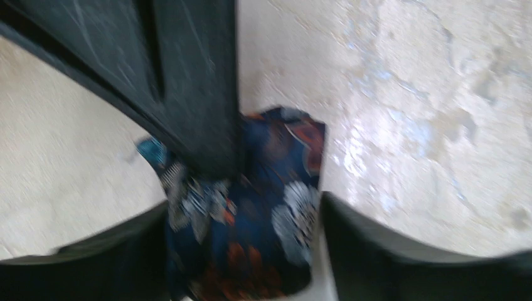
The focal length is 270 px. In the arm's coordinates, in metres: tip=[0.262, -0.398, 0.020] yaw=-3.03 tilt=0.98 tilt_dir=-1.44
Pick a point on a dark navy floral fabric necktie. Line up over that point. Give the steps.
Dark navy floral fabric necktie: pixel (241, 222)
Spot straight below the gripper: (256, 196)
Gap right in the picture ≈ -0.001 m
Gap up in the picture ≈ -0.008 m
Picture right, in the arm's axes = (cos(yaw), sin(yaw)) = (cos(-3.03), sin(-3.03)) = (-0.994, -0.111)
Picture up, in the arm's axes = (-sin(yaw), cos(yaw)) = (0.111, -0.994)
Move = gap right · picture right + gap up · picture up = -0.001 · (-0.994, -0.111) + (-0.008) · (0.111, -0.994) = (0.000, 0.008) m
Target = tip + move = (0.262, -0.398) + (0.000, 0.008) = (0.262, -0.390) m
Distance to move = √(0.000² + 0.008²) = 0.008 m
Lined up already (within 0.02 m)? 0.008 < 0.02, so yes
